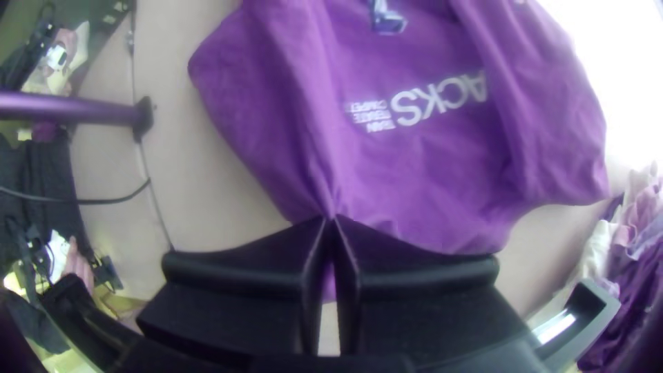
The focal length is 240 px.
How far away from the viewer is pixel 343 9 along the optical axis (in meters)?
0.167

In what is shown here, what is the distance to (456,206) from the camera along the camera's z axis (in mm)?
155

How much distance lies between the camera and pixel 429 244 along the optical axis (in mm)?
153

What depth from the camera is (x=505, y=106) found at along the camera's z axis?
139 millimetres

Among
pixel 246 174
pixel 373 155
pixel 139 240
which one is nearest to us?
pixel 373 155

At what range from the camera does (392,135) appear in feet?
0.511

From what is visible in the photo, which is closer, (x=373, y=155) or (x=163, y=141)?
(x=373, y=155)

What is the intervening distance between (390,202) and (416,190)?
21mm

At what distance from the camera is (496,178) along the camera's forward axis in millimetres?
160

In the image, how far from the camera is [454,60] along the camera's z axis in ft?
0.522

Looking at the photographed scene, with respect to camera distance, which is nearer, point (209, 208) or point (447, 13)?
point (447, 13)

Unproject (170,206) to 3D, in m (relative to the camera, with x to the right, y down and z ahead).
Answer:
(-0.193, 0.057, 0.232)

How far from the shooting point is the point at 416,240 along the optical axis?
0.151 meters

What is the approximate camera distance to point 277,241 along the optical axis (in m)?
0.065

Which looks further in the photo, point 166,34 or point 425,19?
point 166,34

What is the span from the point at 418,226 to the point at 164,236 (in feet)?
0.965

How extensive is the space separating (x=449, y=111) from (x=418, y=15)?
0.283ft

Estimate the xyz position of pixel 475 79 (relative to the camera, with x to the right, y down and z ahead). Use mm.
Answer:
(112, -62, 154)

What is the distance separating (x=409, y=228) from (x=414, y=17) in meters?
0.166

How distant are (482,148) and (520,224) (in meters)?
0.092

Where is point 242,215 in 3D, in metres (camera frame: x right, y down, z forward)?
(-0.086, 0.055, 0.213)

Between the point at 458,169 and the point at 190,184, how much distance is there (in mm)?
258

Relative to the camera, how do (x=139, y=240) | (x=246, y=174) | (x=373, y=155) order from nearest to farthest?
(x=373, y=155), (x=246, y=174), (x=139, y=240)
